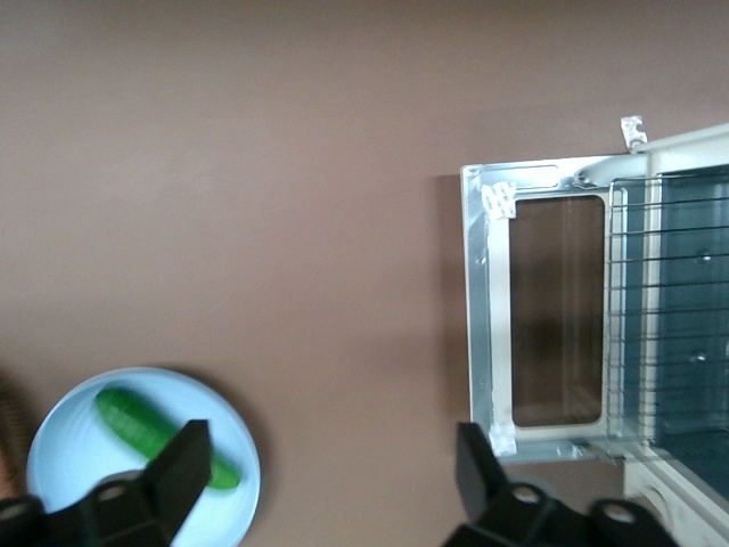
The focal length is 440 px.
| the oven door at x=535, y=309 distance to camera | 45.4 cm |
